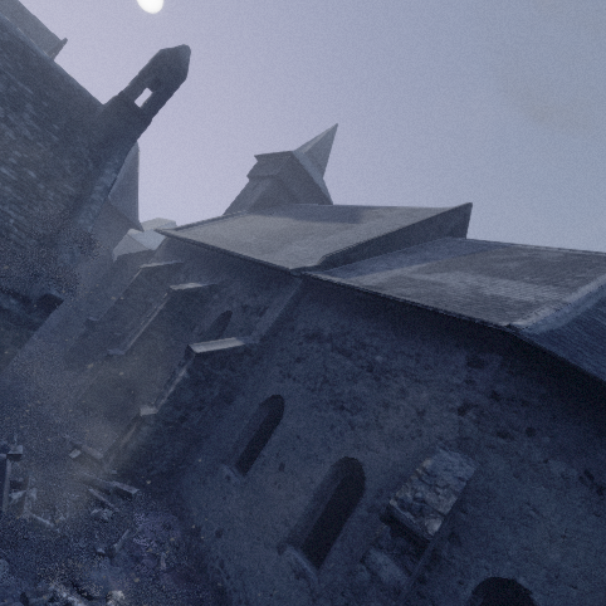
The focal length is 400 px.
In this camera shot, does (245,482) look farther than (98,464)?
No

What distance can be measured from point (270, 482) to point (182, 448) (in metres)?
3.09

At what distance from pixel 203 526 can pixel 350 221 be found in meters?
11.8

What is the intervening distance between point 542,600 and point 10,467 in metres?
9.27

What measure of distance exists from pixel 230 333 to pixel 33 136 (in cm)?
807

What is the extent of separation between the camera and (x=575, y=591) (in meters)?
5.56

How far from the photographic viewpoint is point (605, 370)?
635 cm

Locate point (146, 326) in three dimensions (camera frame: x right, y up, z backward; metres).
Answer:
(-5.13, -0.79, -13.63)

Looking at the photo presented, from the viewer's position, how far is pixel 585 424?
615 centimetres

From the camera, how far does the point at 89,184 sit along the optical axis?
516 inches

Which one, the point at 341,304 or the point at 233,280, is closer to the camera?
the point at 341,304

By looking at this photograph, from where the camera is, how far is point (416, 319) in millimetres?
8273

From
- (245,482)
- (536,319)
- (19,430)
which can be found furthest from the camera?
(19,430)

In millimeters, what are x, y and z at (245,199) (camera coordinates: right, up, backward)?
(-3425, 6327, -25049)

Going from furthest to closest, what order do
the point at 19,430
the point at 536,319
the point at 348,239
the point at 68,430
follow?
the point at 348,239, the point at 68,430, the point at 19,430, the point at 536,319

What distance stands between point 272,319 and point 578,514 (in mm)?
7786

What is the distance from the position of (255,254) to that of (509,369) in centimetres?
912

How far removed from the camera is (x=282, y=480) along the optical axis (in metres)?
8.23

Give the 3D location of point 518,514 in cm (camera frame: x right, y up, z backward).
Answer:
(333, -326, -594)

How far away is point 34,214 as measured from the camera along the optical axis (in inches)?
427

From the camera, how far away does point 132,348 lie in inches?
529

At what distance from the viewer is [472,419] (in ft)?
21.1

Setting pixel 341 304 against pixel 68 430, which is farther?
pixel 68 430
